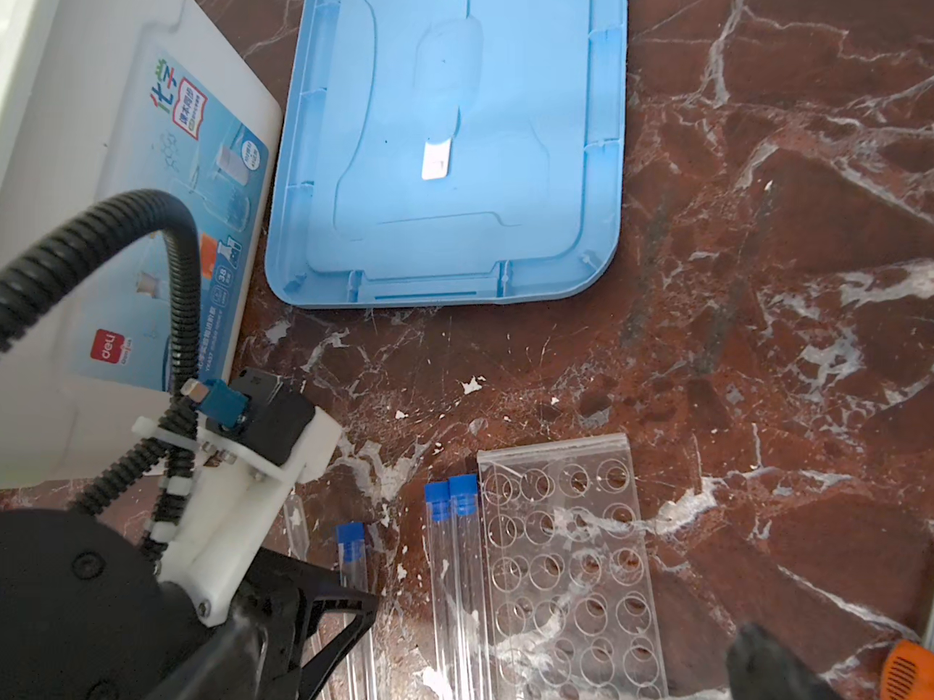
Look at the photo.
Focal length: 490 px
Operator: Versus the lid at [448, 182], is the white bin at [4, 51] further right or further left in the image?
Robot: left
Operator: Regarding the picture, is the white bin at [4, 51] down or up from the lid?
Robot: up
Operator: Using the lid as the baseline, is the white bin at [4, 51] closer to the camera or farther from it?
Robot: closer
